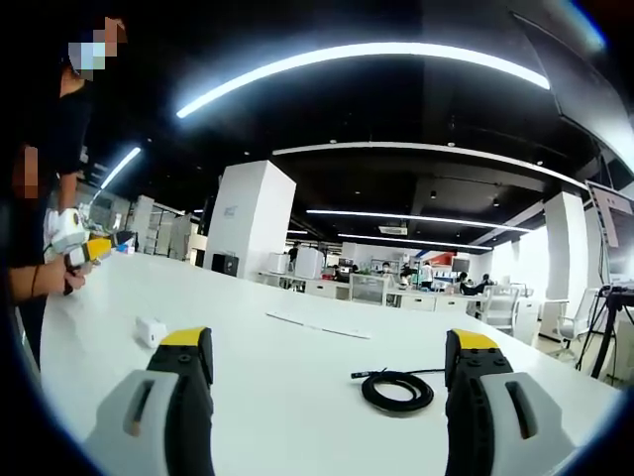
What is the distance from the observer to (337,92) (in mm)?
2105

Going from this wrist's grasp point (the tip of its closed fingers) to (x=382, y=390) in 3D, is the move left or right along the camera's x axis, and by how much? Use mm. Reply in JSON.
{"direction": "right", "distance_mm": 60}

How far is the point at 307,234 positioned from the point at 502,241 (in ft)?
20.244

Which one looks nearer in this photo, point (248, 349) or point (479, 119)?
point (248, 349)

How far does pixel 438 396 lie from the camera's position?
19.1 cm

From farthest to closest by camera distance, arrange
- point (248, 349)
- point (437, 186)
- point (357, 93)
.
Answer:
point (437, 186)
point (357, 93)
point (248, 349)

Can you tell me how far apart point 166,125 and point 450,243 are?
7.346 meters

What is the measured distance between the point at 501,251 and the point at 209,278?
7510mm

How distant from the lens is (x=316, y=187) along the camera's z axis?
15.173 ft

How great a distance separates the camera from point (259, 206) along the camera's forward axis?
10.266 feet

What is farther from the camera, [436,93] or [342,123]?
[342,123]

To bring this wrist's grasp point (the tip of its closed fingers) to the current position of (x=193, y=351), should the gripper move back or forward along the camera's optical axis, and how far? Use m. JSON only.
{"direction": "back", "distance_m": 0.058}

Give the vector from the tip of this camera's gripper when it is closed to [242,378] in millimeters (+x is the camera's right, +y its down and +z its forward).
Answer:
(-118, 112, 76)

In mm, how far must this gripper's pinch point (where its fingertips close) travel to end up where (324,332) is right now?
391

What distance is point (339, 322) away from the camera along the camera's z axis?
0.596 m

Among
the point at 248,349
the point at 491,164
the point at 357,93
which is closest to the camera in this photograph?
the point at 248,349

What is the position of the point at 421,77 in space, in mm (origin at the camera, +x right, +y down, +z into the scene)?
(1036, -1847, 1626)

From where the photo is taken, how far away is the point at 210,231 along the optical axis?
3.294 metres

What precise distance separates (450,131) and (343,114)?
1.525 m

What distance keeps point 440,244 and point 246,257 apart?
5.089 meters

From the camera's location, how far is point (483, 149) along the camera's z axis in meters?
2.321

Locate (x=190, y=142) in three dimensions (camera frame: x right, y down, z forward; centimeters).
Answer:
(-255.6, -185.8, 292.1)

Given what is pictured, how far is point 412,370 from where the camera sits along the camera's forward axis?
0.930 ft

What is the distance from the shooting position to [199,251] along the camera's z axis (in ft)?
11.189

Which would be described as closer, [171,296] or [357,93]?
[171,296]

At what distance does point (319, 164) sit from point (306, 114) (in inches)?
44.25

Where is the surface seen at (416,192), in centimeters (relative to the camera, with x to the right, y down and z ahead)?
(185.1, -105.4, 407.5)
